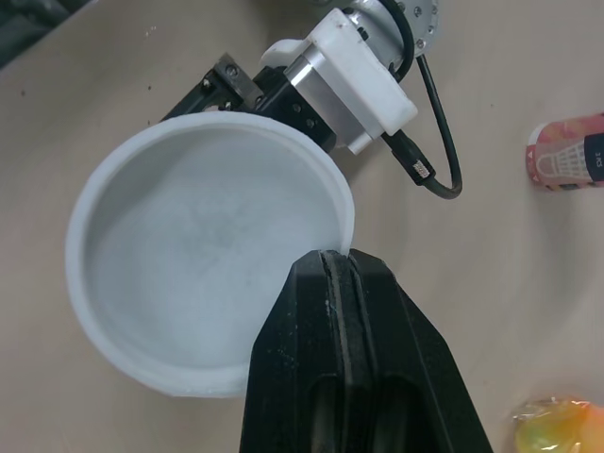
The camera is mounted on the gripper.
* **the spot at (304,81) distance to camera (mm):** 132
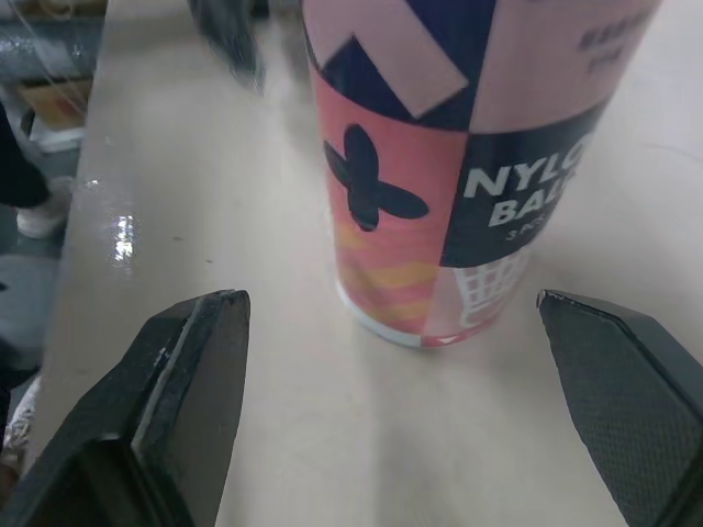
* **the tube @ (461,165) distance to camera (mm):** 80
